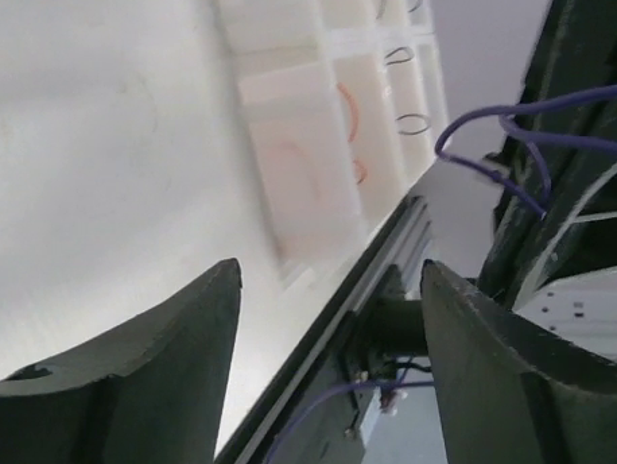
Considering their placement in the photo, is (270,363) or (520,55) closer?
(270,363)

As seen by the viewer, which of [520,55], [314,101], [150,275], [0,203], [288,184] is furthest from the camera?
[520,55]

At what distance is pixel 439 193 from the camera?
833 mm

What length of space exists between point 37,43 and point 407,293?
554mm

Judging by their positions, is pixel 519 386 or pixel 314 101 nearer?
pixel 519 386

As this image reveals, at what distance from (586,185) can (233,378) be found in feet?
0.91

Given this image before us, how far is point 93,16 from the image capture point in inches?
10.93

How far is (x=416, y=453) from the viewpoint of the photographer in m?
0.70

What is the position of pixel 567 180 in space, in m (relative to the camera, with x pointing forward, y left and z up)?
(0.151, -0.076, 0.015)

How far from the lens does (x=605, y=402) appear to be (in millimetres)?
48

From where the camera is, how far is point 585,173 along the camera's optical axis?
0.493 ft

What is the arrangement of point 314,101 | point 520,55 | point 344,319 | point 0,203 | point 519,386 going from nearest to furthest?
point 519,386 → point 0,203 → point 314,101 → point 344,319 → point 520,55

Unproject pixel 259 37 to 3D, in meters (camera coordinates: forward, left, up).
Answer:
(0.369, 0.034, 0.137)

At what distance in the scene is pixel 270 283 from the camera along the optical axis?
41.5cm

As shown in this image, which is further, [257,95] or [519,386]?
[257,95]

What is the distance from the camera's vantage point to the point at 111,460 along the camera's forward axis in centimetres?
6.7

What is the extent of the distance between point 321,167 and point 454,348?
0.28 m

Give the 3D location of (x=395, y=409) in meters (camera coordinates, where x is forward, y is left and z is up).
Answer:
(0.627, -0.103, -0.208)

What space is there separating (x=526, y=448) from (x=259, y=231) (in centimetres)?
34.5

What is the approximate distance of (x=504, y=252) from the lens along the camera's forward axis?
146 mm

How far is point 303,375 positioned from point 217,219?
0.551 ft

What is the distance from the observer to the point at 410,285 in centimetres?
72.3
